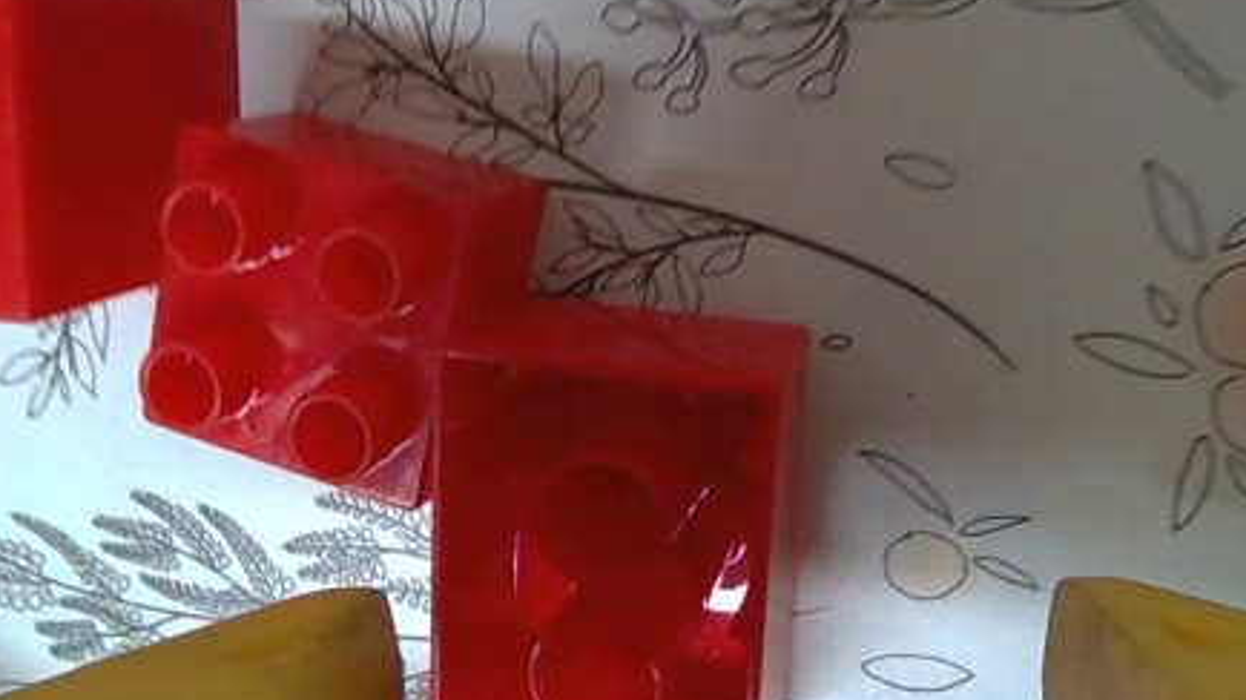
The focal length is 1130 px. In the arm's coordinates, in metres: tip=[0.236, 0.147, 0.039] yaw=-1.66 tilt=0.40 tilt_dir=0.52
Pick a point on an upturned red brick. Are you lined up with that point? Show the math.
Upturned red brick: at (615, 598)
Where the gripper would land: (744, 588)
Gap right in the image ≈ -0.012 m
Gap up in the image ≈ -0.001 m
Image right, in the arm's axes = (cos(yaw), sin(yaw)) = (cos(-1.66), sin(-1.66)) = (-0.089, -0.996)
Image up, in the arm's axes = (-sin(yaw), cos(yaw)) = (0.996, -0.089)
Move = gap right * image right + gap up * image up = -0.012 * (-0.089, -0.996) + (-0.001) * (0.996, -0.089) = (0.000, 0.012) m
Target = tip + move = (0.236, 0.147) + (0.000, 0.012) = (0.236, 0.159) m
Length of the move = sqrt(0.000^2 + 0.012^2) = 0.012 m
Lined up (within 0.02 m)? 0.012 < 0.02, so yes
